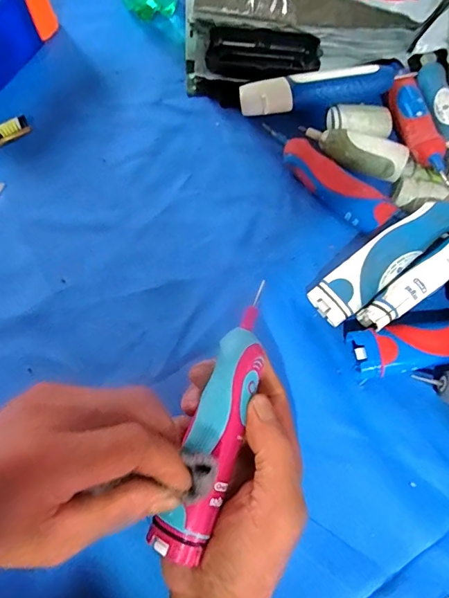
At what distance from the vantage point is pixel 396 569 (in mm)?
291

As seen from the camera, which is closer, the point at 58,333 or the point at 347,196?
the point at 58,333

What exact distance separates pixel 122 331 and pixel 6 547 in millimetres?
168

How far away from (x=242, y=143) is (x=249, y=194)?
0.06 metres

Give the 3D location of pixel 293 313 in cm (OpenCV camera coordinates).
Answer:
(5.6, 1.2, 35.5)

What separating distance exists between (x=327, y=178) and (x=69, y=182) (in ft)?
0.75

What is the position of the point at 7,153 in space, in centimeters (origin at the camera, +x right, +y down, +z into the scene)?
(-19.7, -13.2, 40.1)

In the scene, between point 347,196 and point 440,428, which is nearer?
point 440,428

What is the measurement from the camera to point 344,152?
15.37 inches

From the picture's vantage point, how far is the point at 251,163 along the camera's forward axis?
0.41m

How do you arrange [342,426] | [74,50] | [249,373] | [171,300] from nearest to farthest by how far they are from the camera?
[249,373] < [342,426] < [171,300] < [74,50]

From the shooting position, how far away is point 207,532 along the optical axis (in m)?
0.24

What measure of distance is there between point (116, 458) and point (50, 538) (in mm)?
53

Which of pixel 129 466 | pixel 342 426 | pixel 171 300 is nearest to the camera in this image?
pixel 129 466

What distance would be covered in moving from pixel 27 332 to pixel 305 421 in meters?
0.22

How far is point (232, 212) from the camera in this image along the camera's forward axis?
39.1 cm

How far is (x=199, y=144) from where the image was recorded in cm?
41.5

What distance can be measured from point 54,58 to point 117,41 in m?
0.07

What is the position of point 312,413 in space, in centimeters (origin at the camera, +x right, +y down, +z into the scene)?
(6.4, 8.4, 32.5)

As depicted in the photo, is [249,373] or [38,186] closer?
[249,373]

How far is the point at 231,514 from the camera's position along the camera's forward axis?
230 mm

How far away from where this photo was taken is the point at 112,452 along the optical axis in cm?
19.8

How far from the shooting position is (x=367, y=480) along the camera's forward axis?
0.31 m
